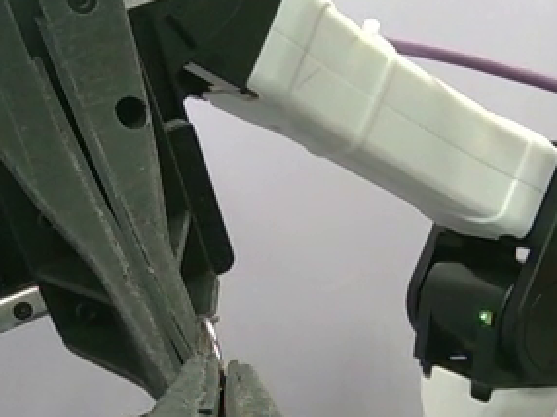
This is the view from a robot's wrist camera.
Operator: So how far is pixel (x=530, y=63) from pixel (x=423, y=141)?
a: 64.4 centimeters
b: 104.9 centimeters
c: 24.2 centimeters
d: 39.5 centimeters
Robot: d
Operator: Tell me the distance from the viewpoint to pixel (x=26, y=316).
a: 33.6 centimeters
b: 23.1 centimeters
Robot: b
Operator: Depth reading at pixel (x=187, y=154)?
a: 5.5 centimeters
b: 23.5 centimeters
c: 11.3 centimeters
Robot: b
Operator: Along the viewing direction, how far away is pixel (x=279, y=285)?
a: 73.5 centimeters
b: 35.1 centimeters
Robot: a
